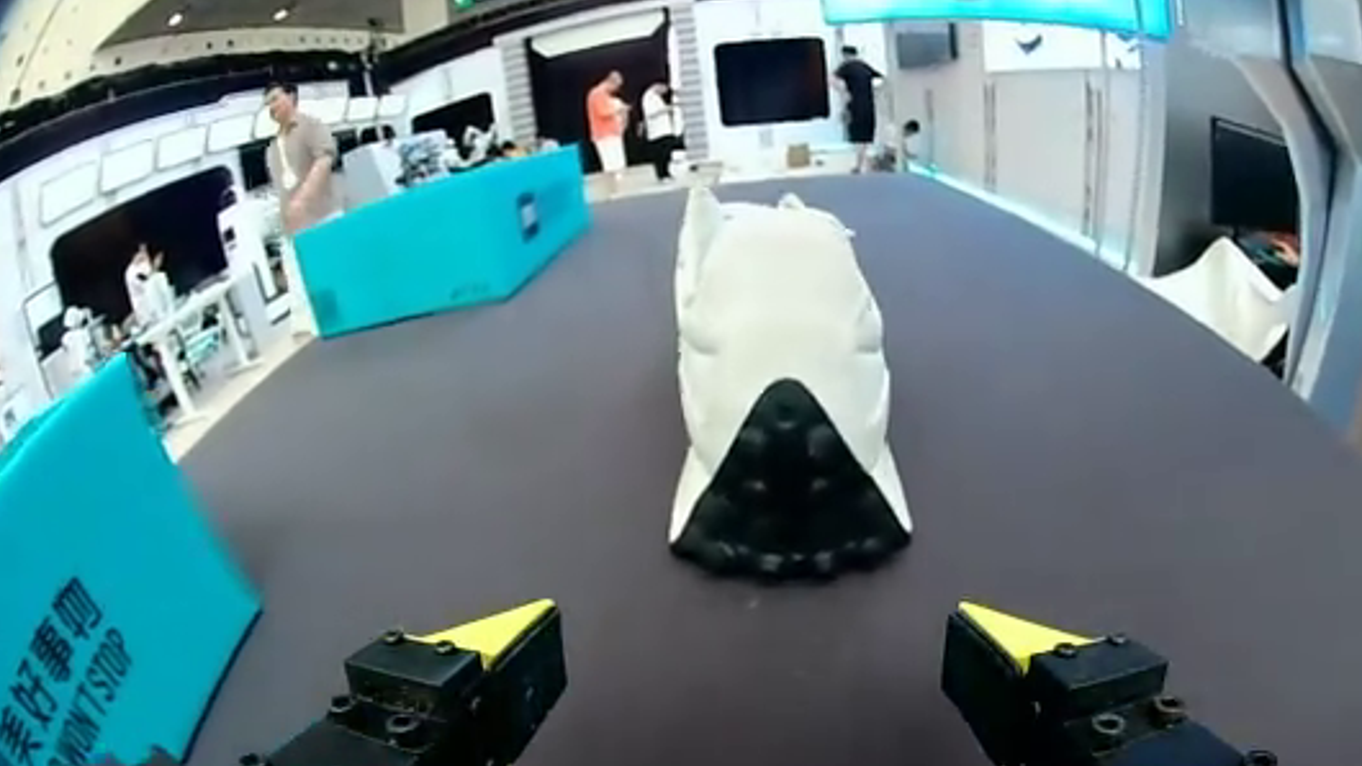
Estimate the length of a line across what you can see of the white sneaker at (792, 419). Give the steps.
True size ≈ 12.4 cm
Endpoints: (788, 578), (799, 202)
Size in pixels = √((799 - 788)² + (578 - 202)²) = 376 px
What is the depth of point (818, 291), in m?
0.153
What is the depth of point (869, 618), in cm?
17.2
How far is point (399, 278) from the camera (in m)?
0.500
